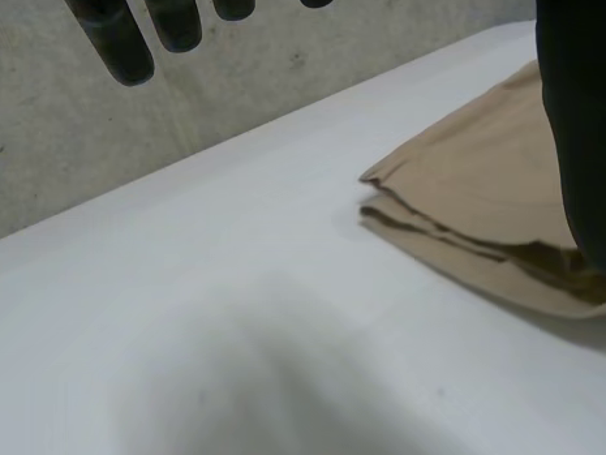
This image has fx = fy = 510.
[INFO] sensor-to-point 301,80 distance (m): 0.801
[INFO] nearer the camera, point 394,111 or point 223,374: point 223,374
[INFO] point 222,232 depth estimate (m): 0.477
